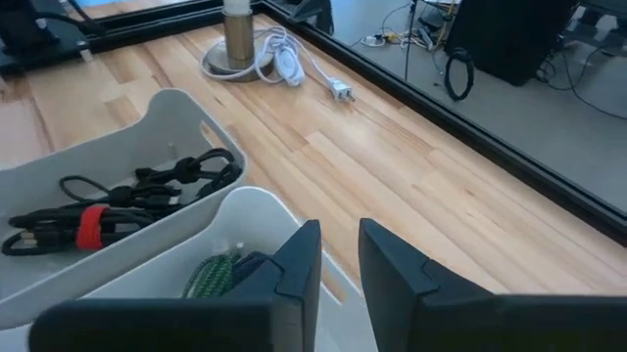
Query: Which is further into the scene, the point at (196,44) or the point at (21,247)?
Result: the point at (196,44)
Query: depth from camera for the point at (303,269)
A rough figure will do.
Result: 7 cm
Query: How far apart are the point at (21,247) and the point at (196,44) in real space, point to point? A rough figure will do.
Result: 37 cm
